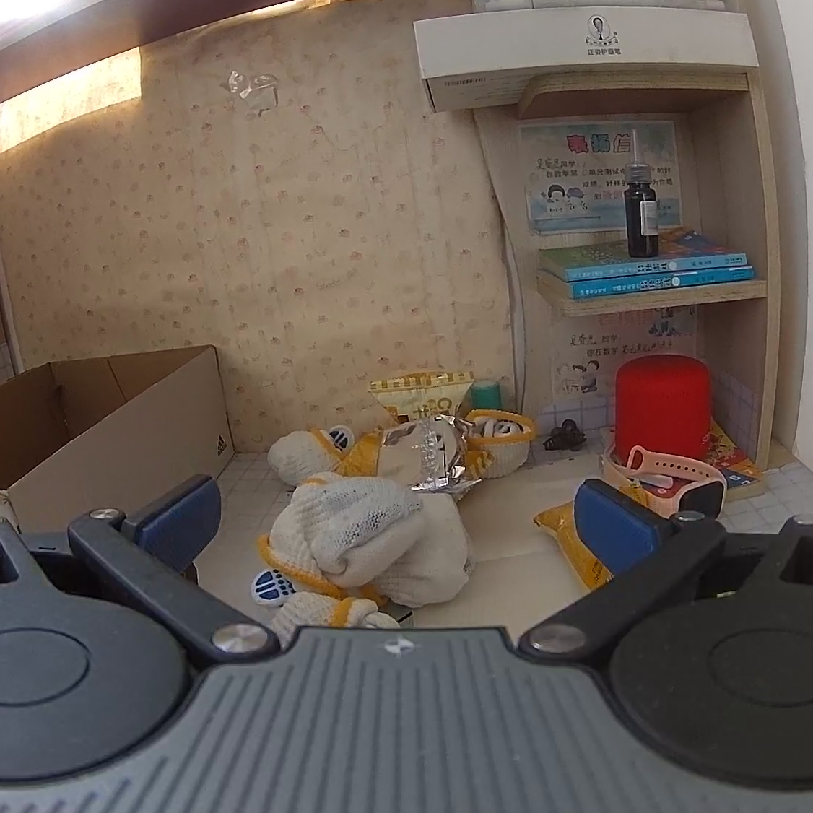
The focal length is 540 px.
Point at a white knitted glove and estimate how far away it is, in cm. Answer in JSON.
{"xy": [301, 454], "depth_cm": 43.9}
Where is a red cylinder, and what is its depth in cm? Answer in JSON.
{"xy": [662, 392], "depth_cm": 34.9}
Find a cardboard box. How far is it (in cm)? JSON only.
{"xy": [478, 60], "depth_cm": 28.3}
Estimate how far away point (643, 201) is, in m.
0.342
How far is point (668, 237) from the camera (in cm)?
41.1
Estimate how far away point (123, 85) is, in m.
0.447
